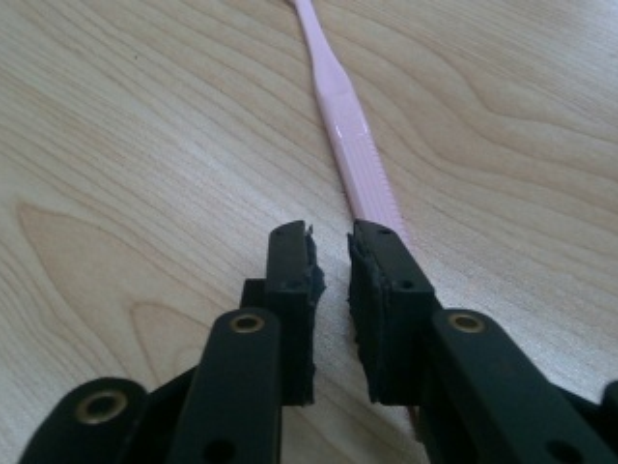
(1) the depth at the point at (315, 126)?
Solution: 143 mm
(2) Say the depth of the toothbrush handle at (348, 124).
Solution: 140 mm
(3) How much more distant from the viewpoint is the point at (124, 84) than the point at (557, 198)?
Solution: 29 mm
(4) what depth is the point at (151, 269) at
Solution: 126 mm
(5) Estimate depth: the point at (167, 283).
Solution: 124 mm
